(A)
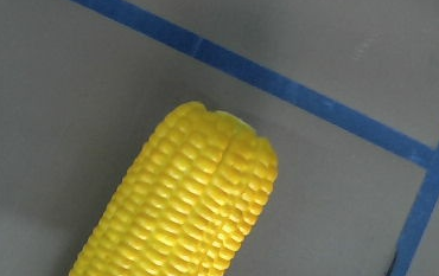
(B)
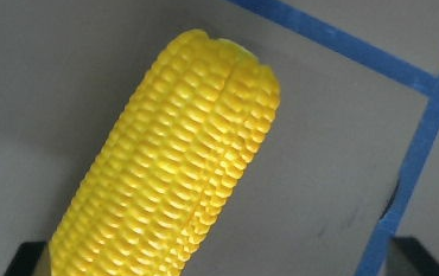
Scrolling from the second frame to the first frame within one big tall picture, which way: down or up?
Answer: up
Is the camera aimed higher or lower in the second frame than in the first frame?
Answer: lower
